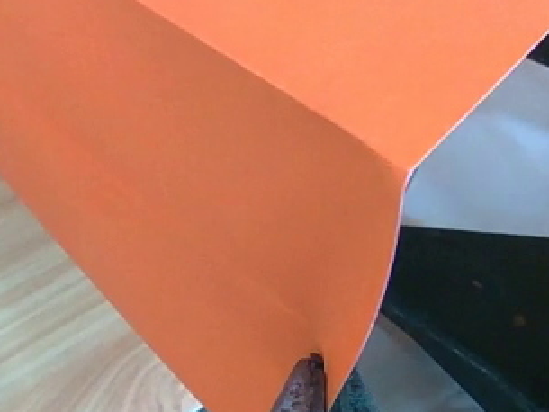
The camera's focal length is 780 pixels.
Query: Tell me the distance between the camera and point (x=416, y=96).
A. 178 mm
B. 93 mm
Result: B
Query: Tell me the distance between the camera and point (x=351, y=286).
A. 53 mm
B. 77 mm
C. 111 mm
D. 36 mm
Result: C
Query: Tell me the distance between the camera and point (x=494, y=351).
A. 181 mm
B. 88 mm
Result: A
